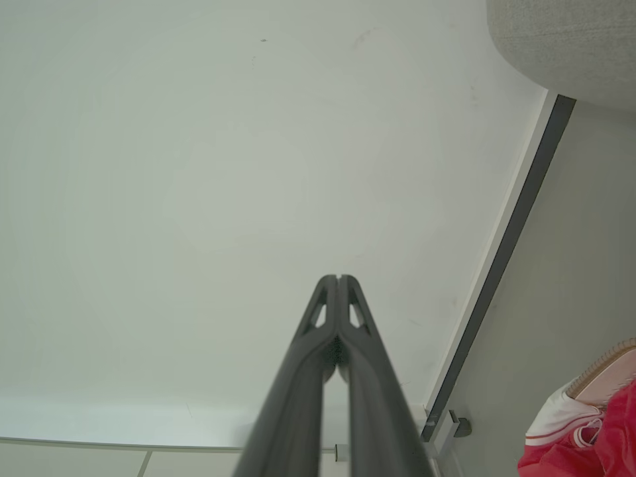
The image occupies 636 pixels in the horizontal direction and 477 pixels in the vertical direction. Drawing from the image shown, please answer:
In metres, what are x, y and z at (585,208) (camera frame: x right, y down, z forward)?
(0.497, -0.058, 0.562)

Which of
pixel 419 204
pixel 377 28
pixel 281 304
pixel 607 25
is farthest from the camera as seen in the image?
pixel 281 304

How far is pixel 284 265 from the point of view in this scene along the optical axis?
2.578ft

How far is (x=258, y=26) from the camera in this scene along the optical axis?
22.29 inches

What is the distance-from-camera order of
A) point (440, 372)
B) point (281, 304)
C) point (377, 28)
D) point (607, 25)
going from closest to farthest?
point (607, 25) < point (377, 28) < point (281, 304) < point (440, 372)

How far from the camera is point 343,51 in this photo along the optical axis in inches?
22.90

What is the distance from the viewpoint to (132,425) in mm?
1031

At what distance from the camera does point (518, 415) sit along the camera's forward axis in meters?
0.680

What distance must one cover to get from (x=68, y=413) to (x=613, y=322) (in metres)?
1.455

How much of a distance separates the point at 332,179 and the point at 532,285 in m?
0.506

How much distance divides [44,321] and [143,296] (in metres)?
0.283

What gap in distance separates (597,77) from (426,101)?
400 millimetres

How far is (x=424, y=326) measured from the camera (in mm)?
884

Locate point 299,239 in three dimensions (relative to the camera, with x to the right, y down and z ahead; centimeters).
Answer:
(-4.2, 0.2, 75.3)

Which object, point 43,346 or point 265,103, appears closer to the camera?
point 265,103

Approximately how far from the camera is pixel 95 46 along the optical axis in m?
0.578

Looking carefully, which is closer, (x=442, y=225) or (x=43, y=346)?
(x=442, y=225)

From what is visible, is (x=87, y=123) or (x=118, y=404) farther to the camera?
(x=118, y=404)

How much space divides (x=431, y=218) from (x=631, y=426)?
1.626 feet

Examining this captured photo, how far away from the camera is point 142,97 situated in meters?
0.616

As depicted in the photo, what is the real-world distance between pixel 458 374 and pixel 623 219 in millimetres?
677

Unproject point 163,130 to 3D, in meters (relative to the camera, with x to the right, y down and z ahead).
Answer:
(-0.290, -0.202, 0.643)

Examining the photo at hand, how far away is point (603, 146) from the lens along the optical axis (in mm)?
536
